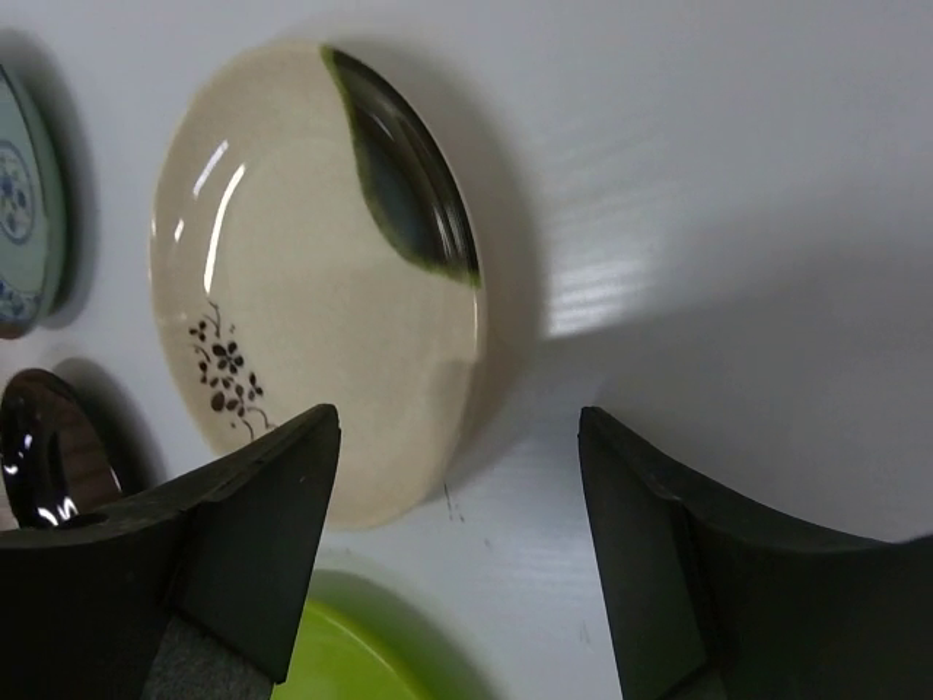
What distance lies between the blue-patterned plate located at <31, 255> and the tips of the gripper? ~28.8 centimeters.
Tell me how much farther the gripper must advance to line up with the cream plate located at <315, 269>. ~6.1 centimeters.
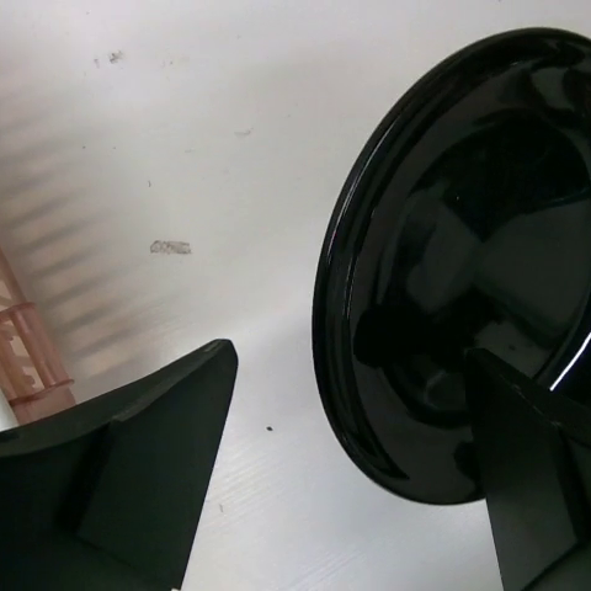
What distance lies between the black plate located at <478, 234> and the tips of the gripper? ~6.1 centimeters.
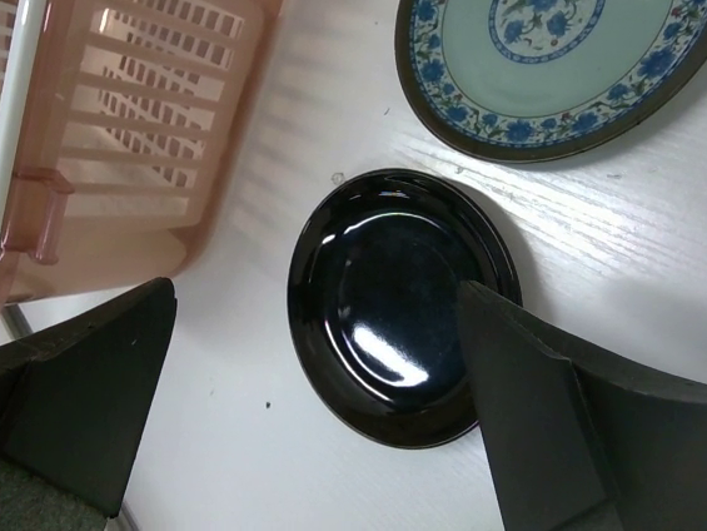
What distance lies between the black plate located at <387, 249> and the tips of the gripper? ~13.5 centimeters.
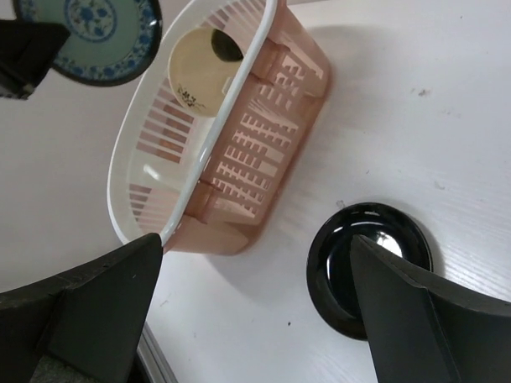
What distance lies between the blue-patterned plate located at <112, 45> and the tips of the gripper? ~36.2 centimeters.
